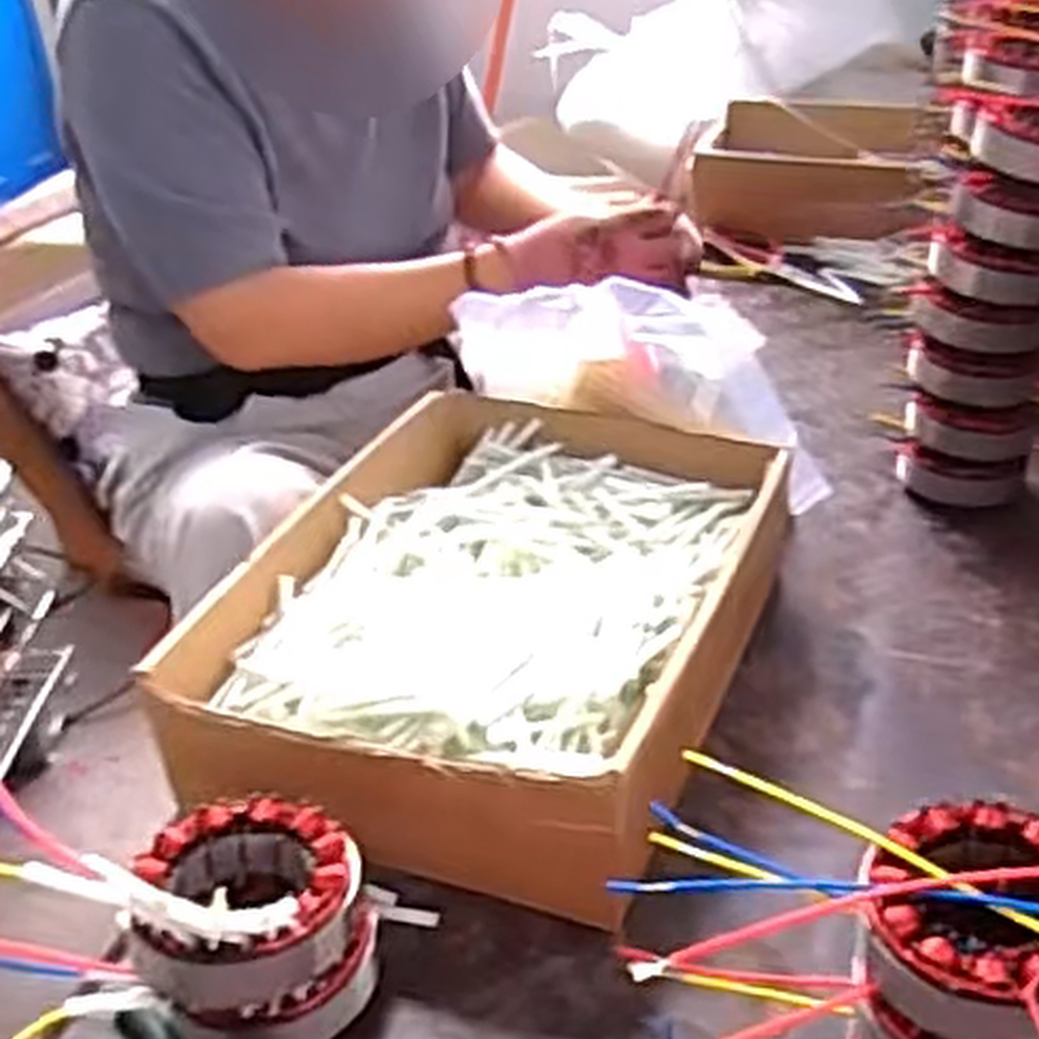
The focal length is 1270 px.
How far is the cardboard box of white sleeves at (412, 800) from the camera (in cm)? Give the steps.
Edge pixels: (168, 634), (681, 792)
True span ~ 29.4 cm
Span in the image = sqrt((681 - 168)**2 + (792 - 634)**2) = 537 px
Depth = focal length * true span / span in the image = 1270 * 29.4 / 537 = 69.5 cm
